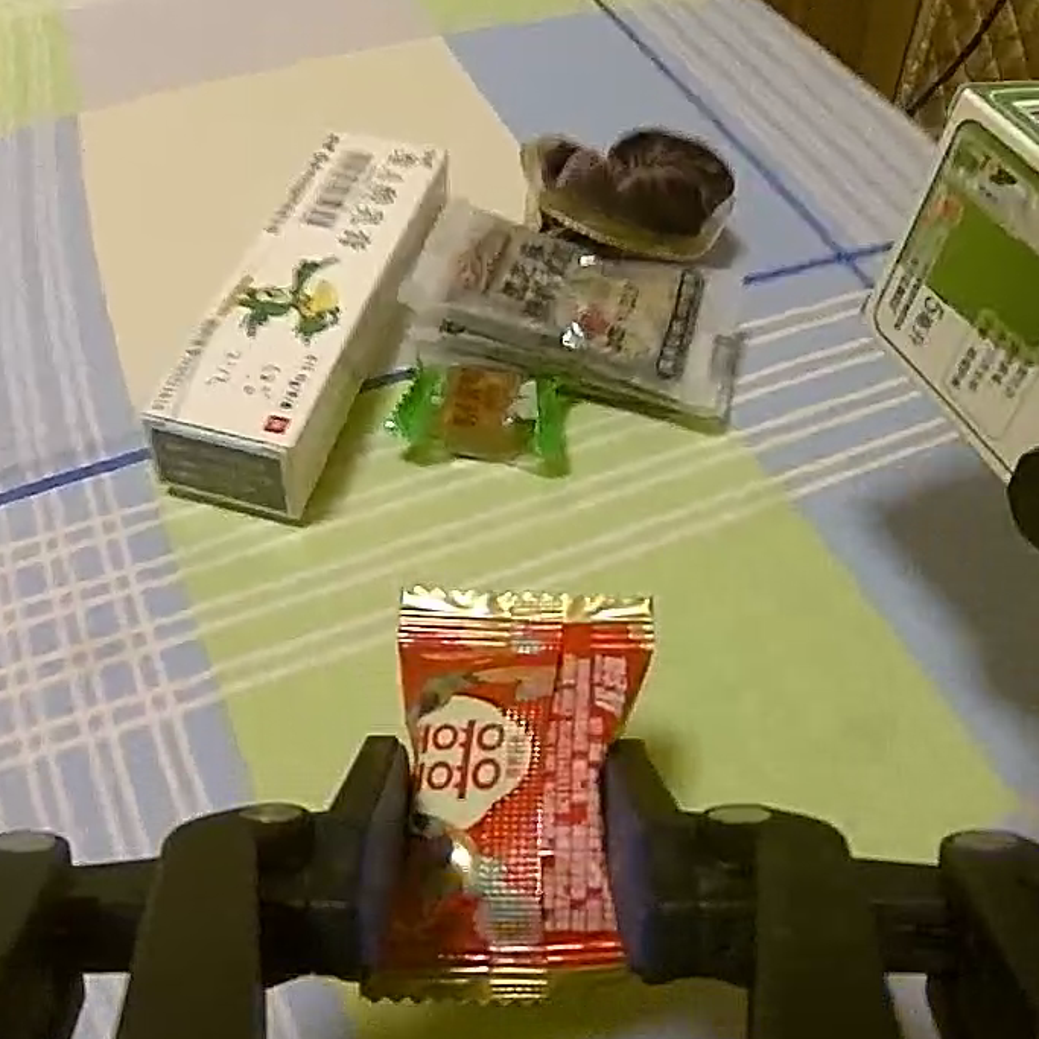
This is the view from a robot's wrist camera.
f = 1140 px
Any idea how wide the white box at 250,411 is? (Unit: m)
0.042 meters wide.

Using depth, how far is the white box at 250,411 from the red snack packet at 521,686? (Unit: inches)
Around 4.9 inches, point to point.

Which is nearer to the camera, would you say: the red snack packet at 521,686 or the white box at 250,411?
The red snack packet sits closer.

